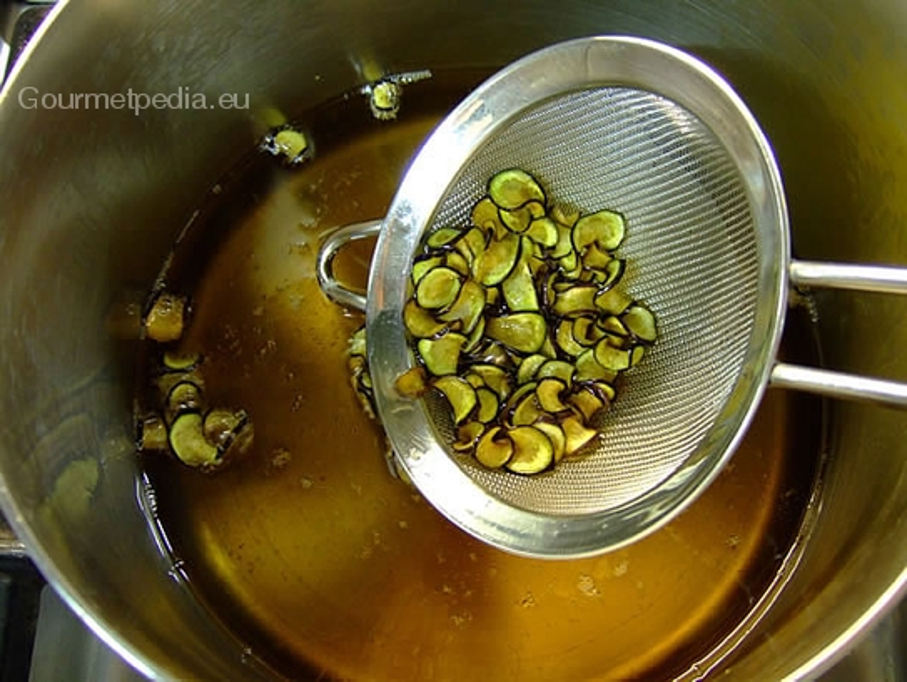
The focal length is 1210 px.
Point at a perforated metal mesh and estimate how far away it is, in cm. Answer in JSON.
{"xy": [660, 274], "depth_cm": 42.3}
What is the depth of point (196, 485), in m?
0.434
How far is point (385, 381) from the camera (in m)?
0.418
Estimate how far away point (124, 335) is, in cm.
43.4
